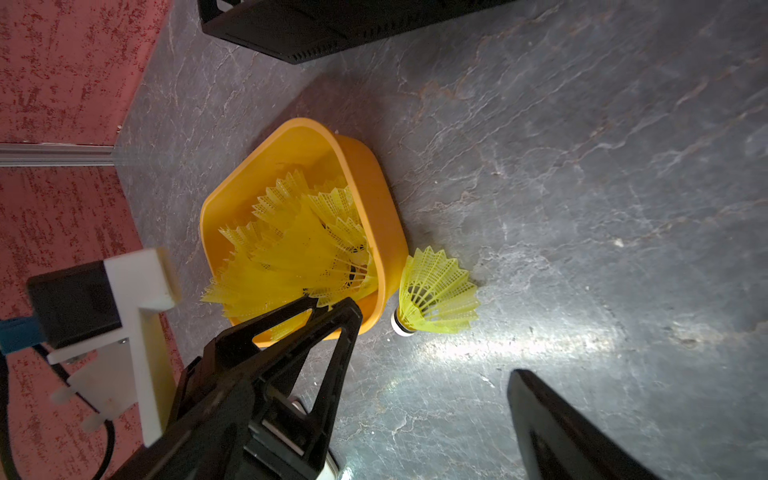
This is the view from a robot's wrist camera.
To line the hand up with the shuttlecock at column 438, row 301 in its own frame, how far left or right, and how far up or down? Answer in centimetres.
4.6 right, 5.1 down
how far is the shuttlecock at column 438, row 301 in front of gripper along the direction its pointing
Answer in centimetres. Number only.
10.7
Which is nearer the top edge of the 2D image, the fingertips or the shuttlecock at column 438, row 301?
the shuttlecock at column 438, row 301
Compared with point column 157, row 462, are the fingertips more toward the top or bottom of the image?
top
